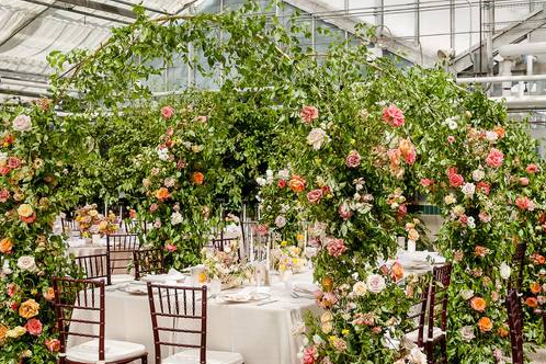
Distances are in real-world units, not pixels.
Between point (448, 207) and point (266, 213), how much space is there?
5.04 ft

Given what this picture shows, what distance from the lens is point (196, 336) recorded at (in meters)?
5.19

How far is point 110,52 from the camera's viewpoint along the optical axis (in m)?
5.45

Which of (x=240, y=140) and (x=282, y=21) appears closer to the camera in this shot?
(x=240, y=140)

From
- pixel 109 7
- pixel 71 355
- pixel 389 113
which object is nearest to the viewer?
pixel 389 113

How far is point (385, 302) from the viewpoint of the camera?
14.6 ft

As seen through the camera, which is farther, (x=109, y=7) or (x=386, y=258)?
(x=109, y=7)

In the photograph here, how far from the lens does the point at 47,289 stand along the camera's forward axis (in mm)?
5633

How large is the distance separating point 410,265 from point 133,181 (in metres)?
2.75

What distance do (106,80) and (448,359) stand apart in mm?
3186

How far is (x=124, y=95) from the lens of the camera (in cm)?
571

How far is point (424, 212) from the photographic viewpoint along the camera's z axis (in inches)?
555

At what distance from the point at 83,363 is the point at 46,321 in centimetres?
94

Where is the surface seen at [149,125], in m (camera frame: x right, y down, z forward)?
(-1.20, -0.55, 7.97)

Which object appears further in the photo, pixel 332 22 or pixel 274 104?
pixel 332 22

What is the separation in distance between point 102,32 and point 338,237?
12.6 metres

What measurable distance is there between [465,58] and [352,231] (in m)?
10.5

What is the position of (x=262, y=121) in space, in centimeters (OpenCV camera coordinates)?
(-8, -49, 644)

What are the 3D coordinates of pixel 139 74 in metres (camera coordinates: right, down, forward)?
(-0.88, -0.72, 5.43)

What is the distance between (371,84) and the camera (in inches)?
179

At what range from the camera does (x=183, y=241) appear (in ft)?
23.2

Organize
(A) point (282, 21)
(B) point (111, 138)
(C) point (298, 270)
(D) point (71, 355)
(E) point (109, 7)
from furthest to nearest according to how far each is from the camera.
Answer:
(A) point (282, 21)
(E) point (109, 7)
(B) point (111, 138)
(C) point (298, 270)
(D) point (71, 355)

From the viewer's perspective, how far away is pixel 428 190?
597 centimetres
